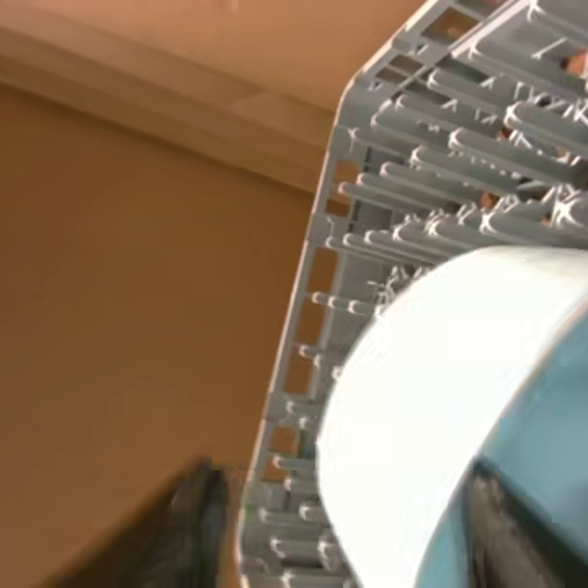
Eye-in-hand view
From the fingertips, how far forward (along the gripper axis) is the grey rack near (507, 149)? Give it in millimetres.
It's 236 millimetres.

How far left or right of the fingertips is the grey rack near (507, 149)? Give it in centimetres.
That's 9.3 centimetres right.

